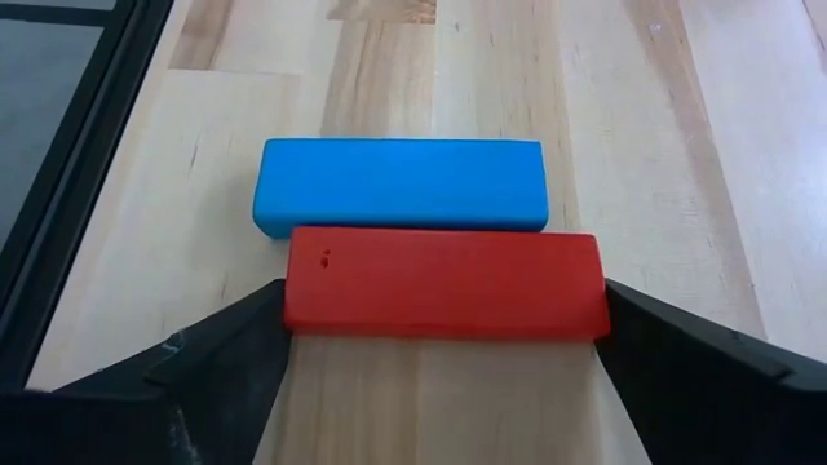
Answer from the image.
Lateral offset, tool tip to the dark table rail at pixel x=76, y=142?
Left 10 centimetres.
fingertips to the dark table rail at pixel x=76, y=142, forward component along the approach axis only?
Around 2 centimetres.
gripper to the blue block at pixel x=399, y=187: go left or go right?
Left.
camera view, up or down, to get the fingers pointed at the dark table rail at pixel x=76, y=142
Up.
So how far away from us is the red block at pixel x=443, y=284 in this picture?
Around 9 centimetres.
